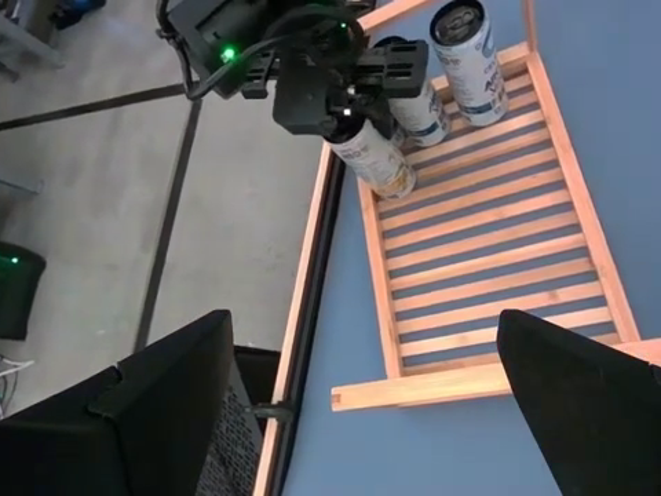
### Please tell me the depth of the surface at (17, 51) as seen from the camera.
3.35 meters

### Could you estimate how far the surface at (146, 131) is from the camera?
2.40 meters

### Depth of the surface at (66, 251) from the viewer?
2.43 meters

### How far do you reckon the surface at (146, 131) is from the surface at (15, 109)?
1.60 meters

### Could you estimate how far the surface at (105, 124) is from the camera?
2.61 meters

### Give me the range from the camera to the surface at (299, 232).
1.72 meters

### nearer the camera? the surface at (404, 203) or the surface at (15, 109)
the surface at (404, 203)

